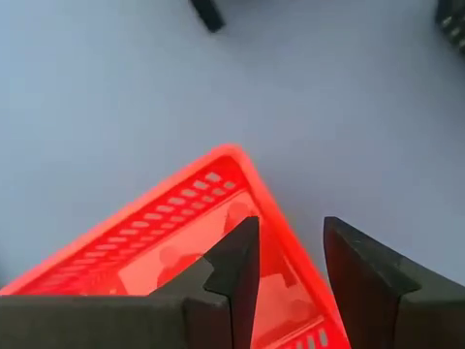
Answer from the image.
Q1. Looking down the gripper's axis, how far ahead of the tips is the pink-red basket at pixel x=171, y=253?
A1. Approximately 6.1 cm.

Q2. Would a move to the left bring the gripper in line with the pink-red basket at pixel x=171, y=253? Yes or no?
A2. yes

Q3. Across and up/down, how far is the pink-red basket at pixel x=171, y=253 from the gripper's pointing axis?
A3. 6.2 cm left, then 5.0 cm down.

